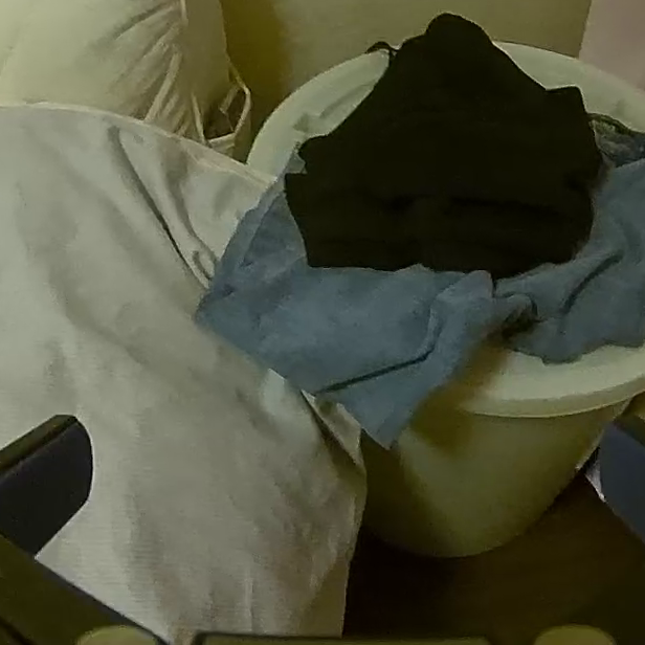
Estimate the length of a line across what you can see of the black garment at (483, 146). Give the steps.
Physical size: about 21.3 cm
Edge pixels: (320, 136), (599, 154)
Apparent size = sqrt((599 - 320)^2 + (154 - 136)^2) = 280 px
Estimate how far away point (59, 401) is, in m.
0.399
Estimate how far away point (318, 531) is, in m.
0.461
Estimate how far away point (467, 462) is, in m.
0.602
